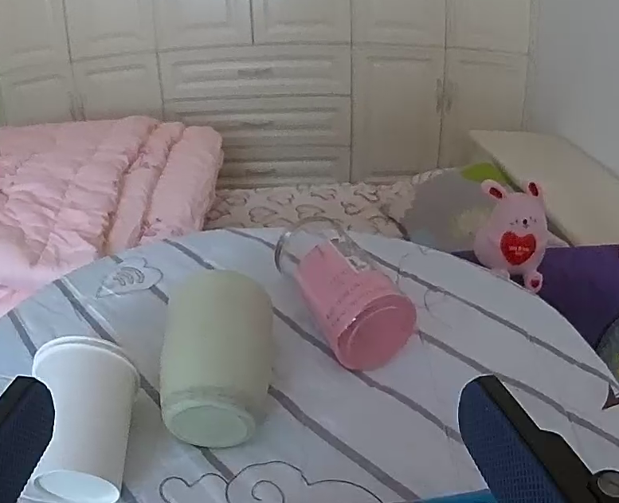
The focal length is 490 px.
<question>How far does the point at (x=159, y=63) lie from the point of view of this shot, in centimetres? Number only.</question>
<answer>186</answer>
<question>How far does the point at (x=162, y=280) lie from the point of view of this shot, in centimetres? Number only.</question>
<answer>45</answer>
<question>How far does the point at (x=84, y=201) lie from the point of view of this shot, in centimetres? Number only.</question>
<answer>102</answer>
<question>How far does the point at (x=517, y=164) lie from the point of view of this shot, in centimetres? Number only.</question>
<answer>142</answer>
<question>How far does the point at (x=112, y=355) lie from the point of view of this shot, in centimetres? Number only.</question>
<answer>28</answer>
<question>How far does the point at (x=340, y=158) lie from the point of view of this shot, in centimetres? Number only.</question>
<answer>209</answer>
